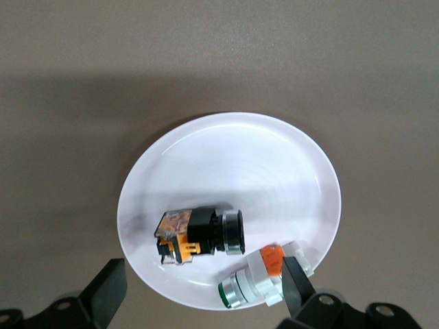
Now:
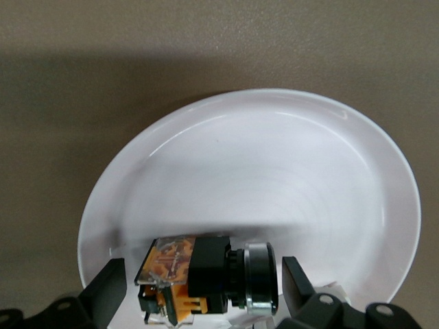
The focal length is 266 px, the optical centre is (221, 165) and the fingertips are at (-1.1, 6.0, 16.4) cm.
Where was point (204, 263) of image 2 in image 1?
[197, 223]
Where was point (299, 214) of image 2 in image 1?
[262, 191]
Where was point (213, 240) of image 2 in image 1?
[203, 211]
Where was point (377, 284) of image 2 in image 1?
[321, 240]
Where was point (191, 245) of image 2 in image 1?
[188, 214]
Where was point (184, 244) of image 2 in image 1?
[184, 214]
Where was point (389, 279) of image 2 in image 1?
[328, 235]
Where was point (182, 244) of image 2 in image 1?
[183, 214]
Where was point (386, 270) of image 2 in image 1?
[326, 229]
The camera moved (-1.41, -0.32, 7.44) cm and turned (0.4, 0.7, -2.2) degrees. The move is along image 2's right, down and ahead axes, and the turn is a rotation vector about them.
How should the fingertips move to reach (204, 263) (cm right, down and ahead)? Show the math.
In image 1: (197, 223)
Lens distortion: small
Without the rotation = (197, 223) rotated by (-0.4, -0.7, 2.2) degrees = (191, 224)
Shift in y = 224 - 263 = -39 px
Pixels from centre = 224 - 165 = 59 px
Depth = (focal length · move down - pixels from centre · move ahead) / shift = (266 · (-0.32) - 59 · 7.44) / (-39) = (-85.12 - 438.96) / (-39) = -524.08 / (-39) = 13.4 cm
Right of the camera = (x - centre x) · depth / focal length = (204 - 221) · 13.4 / 266 = -0.9 cm
Down from the camera = (y - centre y) · depth / focal length = (263 - 165) · 13.4 / 266 = 4.9 cm
Offset = (right, down, depth) - fingertips = (-0.9, 4.9, 13.4) - (-1.1, 6.0, 16.4) = (0.2, -1.1, -3.0) cm
Between the fingers? maybe
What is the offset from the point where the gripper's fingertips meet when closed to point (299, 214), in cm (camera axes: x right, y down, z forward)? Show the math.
In image 1: (262, 191)
Lens distortion: small
Without the rotation = (262, 191) rotated by (-0.4, -0.7, 2.2) degrees = (258, 194)
Shift in x = 258 - 299 = -41 px
Pixels from centre = 258 - 221 = 37 px
Depth = (focal length · move right - pixels from centre · move ahead) / shift = (266 · (-1.41) - 37 · 7.44) / (-41) = (-375.06 - 275.28) / (-41) = -650.34 / (-41) = 15.9 cm
Right of the camera = (x - centre x) · depth / focal length = (299 - 221) · 15.9 / 266 = 4.7 cm
Down from the camera = (y - centre y) · depth / focal length = (214 - 165) · 15.9 / 266 = 2.9 cm
Offset = (right, down, depth) - fingertips = (4.7, 2.9, 15.9) - (-1.1, 6.0, 16.4) = (5.8, -3.1, -0.5) cm
Between the fingers? no
